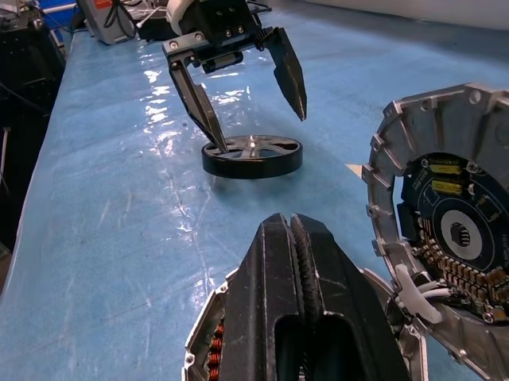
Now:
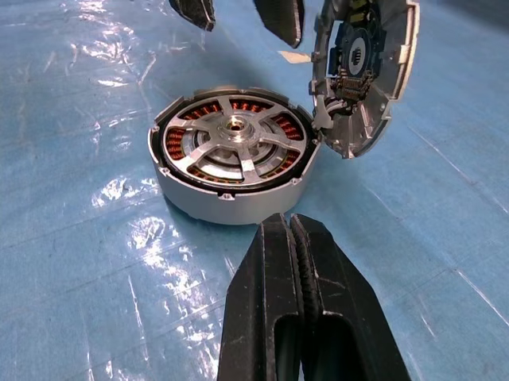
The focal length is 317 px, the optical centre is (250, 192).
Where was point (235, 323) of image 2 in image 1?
on the gripper
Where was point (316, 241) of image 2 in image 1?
on the gripper
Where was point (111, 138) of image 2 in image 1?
[164, 312]
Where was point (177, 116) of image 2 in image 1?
hidden
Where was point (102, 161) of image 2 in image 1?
[154, 352]
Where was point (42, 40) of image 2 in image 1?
[101, 181]
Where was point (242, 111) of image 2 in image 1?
hidden
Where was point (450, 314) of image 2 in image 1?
out of view
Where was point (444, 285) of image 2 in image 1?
out of view
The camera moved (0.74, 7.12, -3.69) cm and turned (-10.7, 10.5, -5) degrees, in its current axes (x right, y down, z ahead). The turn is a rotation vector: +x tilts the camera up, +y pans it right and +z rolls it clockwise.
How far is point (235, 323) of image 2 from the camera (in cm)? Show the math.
In image 1: it moves with the camera, so can't triangulate
Depth by eye ≈ 6.1 cm
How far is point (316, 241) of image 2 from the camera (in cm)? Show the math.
In image 1: it moves with the camera, so can't triangulate
Depth by eye ≈ 7.7 cm
